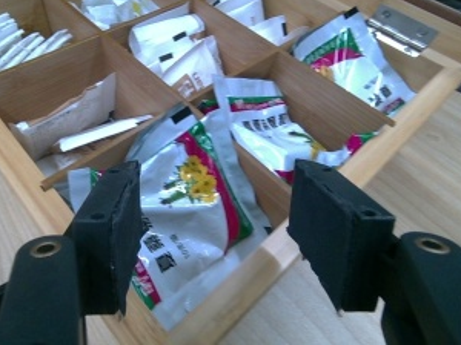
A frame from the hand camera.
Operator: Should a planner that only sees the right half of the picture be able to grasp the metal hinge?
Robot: yes
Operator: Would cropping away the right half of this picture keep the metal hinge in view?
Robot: no
